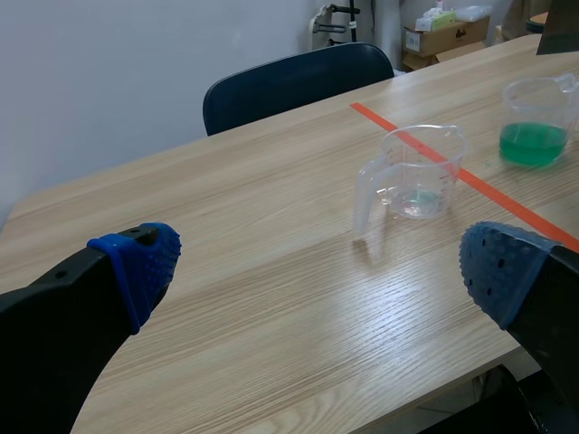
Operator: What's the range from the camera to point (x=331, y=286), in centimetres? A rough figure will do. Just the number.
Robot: 38
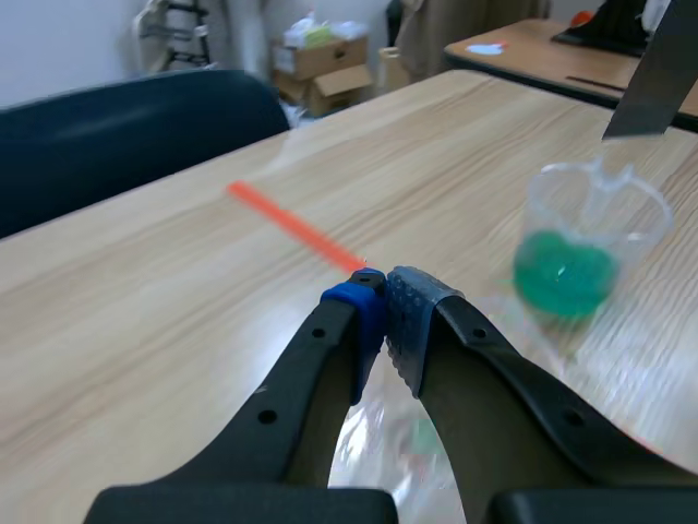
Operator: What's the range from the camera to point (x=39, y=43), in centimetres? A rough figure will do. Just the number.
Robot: 134
